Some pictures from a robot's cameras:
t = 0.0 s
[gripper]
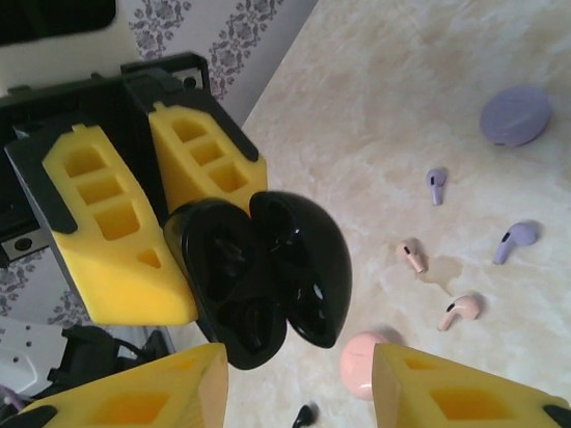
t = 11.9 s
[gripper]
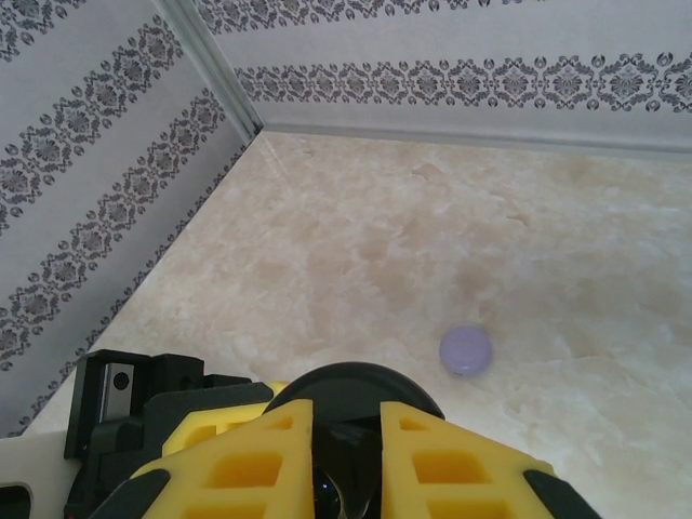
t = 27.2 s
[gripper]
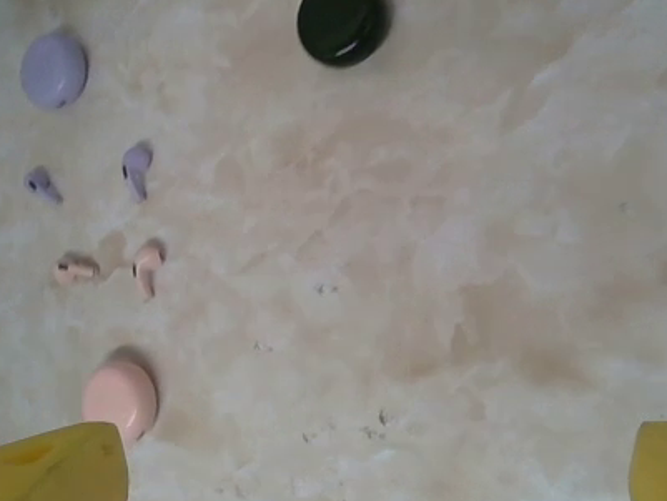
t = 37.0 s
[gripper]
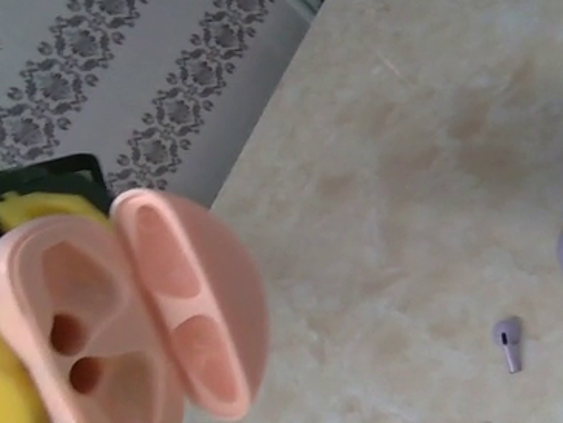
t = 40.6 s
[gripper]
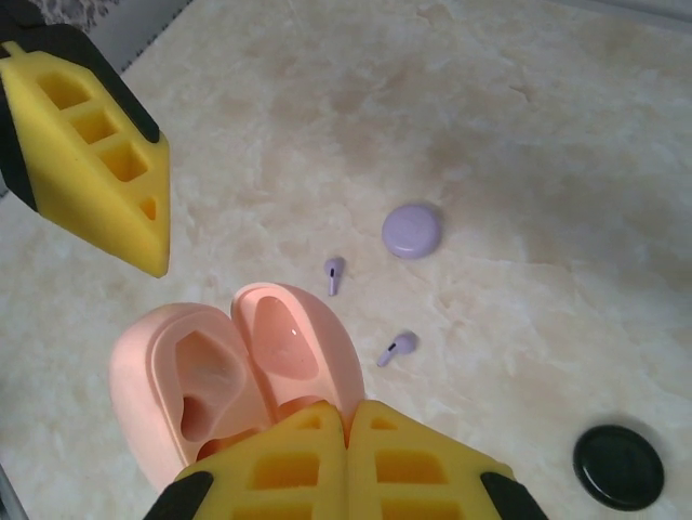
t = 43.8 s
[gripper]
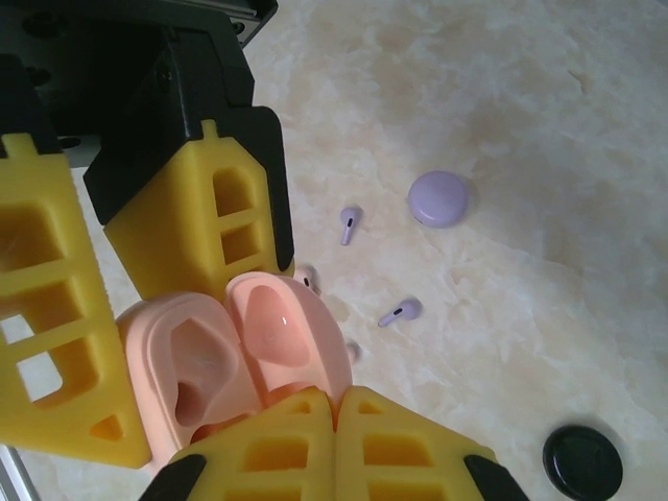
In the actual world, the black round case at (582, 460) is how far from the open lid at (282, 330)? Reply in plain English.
Best guess: 29.0 centimetres.
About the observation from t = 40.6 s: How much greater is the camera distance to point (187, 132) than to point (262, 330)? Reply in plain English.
Depth difference is 42.7 centimetres.
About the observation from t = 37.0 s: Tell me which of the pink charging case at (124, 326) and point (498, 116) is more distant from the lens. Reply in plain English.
That would be point (498, 116).
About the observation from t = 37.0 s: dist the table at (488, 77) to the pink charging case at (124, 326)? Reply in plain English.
That's roughly 44.4 centimetres.
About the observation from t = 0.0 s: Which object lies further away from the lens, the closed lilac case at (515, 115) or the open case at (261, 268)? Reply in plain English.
It would be the closed lilac case.
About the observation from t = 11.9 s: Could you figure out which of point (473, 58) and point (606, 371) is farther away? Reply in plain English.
The farther one is point (473, 58).
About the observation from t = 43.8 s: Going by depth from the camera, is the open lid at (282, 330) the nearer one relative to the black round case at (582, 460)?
yes
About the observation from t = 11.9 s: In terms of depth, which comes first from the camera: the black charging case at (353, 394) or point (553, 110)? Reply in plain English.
Pretty sure it's the black charging case at (353, 394).
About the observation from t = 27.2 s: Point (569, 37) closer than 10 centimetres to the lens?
no
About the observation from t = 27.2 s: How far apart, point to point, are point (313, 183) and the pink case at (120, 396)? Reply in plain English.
Roughly 17.3 centimetres.
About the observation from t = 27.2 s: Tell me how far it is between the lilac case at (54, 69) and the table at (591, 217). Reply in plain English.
Roughly 34.3 centimetres in a straight line.
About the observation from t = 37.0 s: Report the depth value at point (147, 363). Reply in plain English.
11.9 centimetres, roughly.
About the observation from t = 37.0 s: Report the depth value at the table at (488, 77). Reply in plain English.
I'd estimate 49.0 centimetres.
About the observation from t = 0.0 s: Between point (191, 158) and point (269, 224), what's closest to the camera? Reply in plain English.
Looks like point (269, 224).
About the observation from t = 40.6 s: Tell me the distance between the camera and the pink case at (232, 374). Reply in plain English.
Somewhere near 8.7 centimetres.
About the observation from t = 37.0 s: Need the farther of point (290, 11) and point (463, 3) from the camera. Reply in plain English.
Point (290, 11) is farther.
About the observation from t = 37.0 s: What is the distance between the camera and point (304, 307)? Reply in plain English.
51.9 centimetres from the camera.
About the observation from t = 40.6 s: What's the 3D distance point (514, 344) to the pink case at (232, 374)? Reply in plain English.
That's roughly 28.1 centimetres.
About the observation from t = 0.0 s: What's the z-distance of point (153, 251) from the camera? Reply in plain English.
Depth: 10.8 centimetres.
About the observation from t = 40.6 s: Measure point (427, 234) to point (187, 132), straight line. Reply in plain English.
Somewhere around 33.6 centimetres.
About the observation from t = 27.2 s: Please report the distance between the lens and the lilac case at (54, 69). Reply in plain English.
42.5 centimetres or so.
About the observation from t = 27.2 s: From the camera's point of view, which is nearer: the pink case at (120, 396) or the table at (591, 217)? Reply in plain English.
Looks like the table.
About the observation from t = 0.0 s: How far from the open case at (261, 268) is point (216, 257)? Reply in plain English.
I'd say 1.2 centimetres.
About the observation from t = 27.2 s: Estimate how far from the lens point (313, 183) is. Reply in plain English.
That's 35.0 centimetres.
